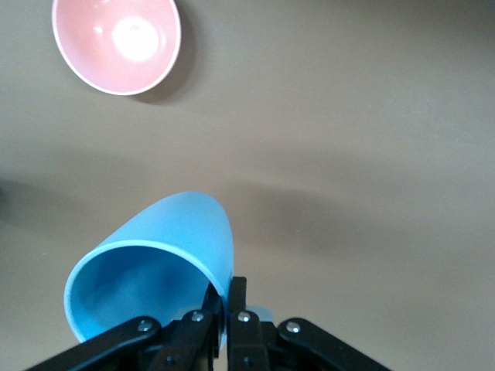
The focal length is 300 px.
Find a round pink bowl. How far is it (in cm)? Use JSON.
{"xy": [119, 44], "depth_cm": 35.7}
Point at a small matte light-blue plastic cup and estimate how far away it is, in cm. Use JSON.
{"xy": [153, 270], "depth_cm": 20.7}
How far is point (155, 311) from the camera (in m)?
0.183
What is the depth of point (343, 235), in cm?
44.4
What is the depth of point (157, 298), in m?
0.192
